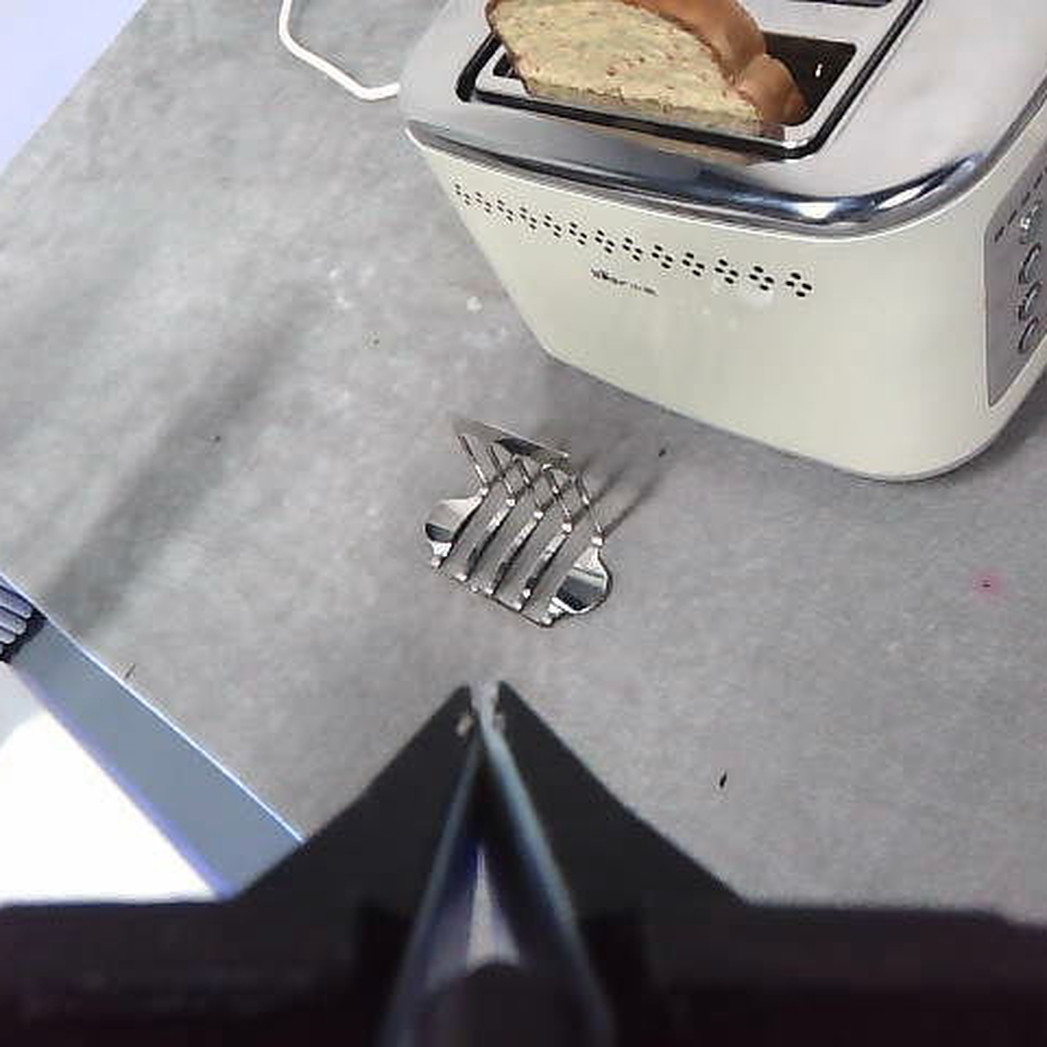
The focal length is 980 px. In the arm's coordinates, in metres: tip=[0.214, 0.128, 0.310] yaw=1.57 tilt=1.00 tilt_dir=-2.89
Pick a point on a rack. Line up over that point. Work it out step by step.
Rack: at (518, 526)
Where the gripper would land: (776, 1032)
Offset right in the picture: about -0.093 m
Offset up in the picture: about 0.236 m
Picture right, in the arm's axes = (cos(yaw), sin(yaw)) = (cos(1.57), sin(1.57)) = (0.001, 1.000)
Picture up, in the arm's axes = (-sin(yaw), cos(yaw)) = (-1.000, 0.001)
Move = offset right * picture right + offset up * picture up = -0.093 * (0.001, 1.000) + 0.236 * (-1.000, 0.001) = (-0.236, -0.093) m
Goal = tip + move = (0.214, 0.128) + (-0.236, -0.093) = (-0.022, 0.035) m
Length of the move = sqrt((-0.236)^2 + (-0.093)^2) = 0.254 m
Lined up to begin with (within 0.02 m)? 0.254 >= 0.02, so no
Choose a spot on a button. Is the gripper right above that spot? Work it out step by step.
Button: at (1030, 262)
Where the gripper would land: (776, 1032)
Offset right in the picture: about 0.134 m
Offset up in the picture: about 0.220 m
Picture right, in the arm's axes = (cos(yaw), sin(yaw)) = (cos(1.57), sin(1.57)) = (0.001, 1.000)
Picture up, in the arm's axes = (-sin(yaw), cos(yaw)) = (-1.000, 0.001)
Move = offset right * picture right + offset up * picture up = 0.134 * (0.001, 1.000) + 0.220 * (-1.000, 0.001) = (-0.220, 0.134) m
Goal = tip + move = (0.214, 0.128) + (-0.220, 0.134) = (-0.006, 0.262) m
Length of the move = sqrt((-0.220)^2 + 0.134^2) = 0.258 m
Lined up (within 0.02 m)? 0.258 >= 0.02, so no
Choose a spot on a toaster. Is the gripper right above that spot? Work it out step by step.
Toaster: at (795, 238)
Where the gripper would land: (776, 1032)
Offset right in the picture: about 0.058 m
Offset up in the picture: about 0.200 m
Picture right, in the arm's axes = (cos(yaw), sin(yaw)) = (cos(1.57), sin(1.57)) = (0.001, 1.000)
Picture up, in the arm's axes = (-sin(yaw), cos(yaw)) = (-1.000, 0.001)
Move = offset right * picture right + offset up * picture up = 0.058 * (0.001, 1.000) + 0.200 * (-1.000, 0.001) = (-0.200, 0.058) m
Goal = tip + move = (0.214, 0.128) + (-0.200, 0.058) = (0.014, 0.186) m
Length of the move = sqrt((-0.200)^2 + 0.058^2) = 0.208 m
Lined up (within 0.02 m)? 0.208 >= 0.02, so no
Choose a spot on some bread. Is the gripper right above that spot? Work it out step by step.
Bread: at (629, 59)
Where the gripper would land: (776, 1032)
Offset right in the picture: about 0.018 m (as if seen from straight overhead; perspective puts the point's pixel left of the landing spot)
Offset up in the picture: about 0.265 m
Picture right, in the arm's axes = (cos(yaw), sin(yaw)) = (cos(1.57), sin(1.57)) = (0.001, 1.000)
Picture up, in the arm's axes = (-sin(yaw), cos(yaw)) = (-1.000, 0.001)
Move = offset right * picture right + offset up * picture up = 0.018 * (0.001, 1.000) + 0.265 * (-1.000, 0.001) = (-0.265, 0.018) m
Goal = tip + move = (0.214, 0.128) + (-0.265, 0.018) = (-0.051, 0.146) m
Length of the move = sqrt((-0.265)^2 + 0.018^2) = 0.266 m
Lined up (within 0.02 m)? 0.266 >= 0.02, so no
